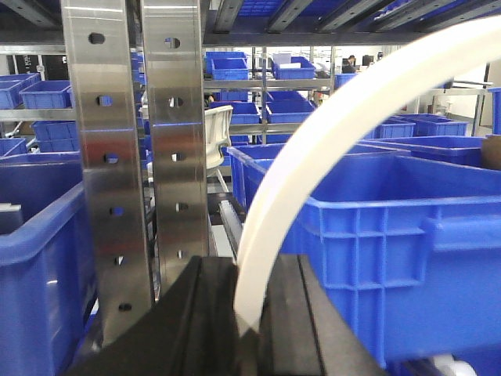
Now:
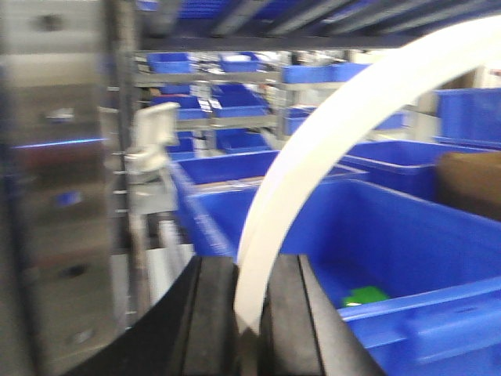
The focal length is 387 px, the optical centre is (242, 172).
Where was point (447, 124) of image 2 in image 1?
[498, 122]
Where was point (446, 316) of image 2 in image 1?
[460, 217]
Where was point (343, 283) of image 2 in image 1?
hidden
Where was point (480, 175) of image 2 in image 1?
out of view
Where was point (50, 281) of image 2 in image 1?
[160, 162]
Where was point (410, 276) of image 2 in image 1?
hidden
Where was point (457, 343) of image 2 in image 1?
[469, 238]
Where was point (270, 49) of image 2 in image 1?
[322, 45]
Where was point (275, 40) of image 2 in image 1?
[326, 35]
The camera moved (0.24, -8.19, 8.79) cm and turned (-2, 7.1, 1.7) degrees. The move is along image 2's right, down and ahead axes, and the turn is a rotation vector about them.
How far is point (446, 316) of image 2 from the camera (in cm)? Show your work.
In image 1: (460, 217)
Lens distortion: small
Without the rotation = (460, 217) rotated by (2, -7.1, -1.7) degrees = (401, 196)
Shift in y = 196 - 316 = -120 px
Pixels from centre = 196 - 172 = 24 px
Depth = (focal length * move down - pixels from centre * move ahead) / shift = (387 * (-8.19) - 24 * 8.79) / (-120) = (-3169.53 - 210.96) / (-120) = -3380.49 / (-120) = 28.2 cm
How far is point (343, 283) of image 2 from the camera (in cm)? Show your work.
In image 1: hidden, so can't triangulate
Estimated depth: about 63.2 cm
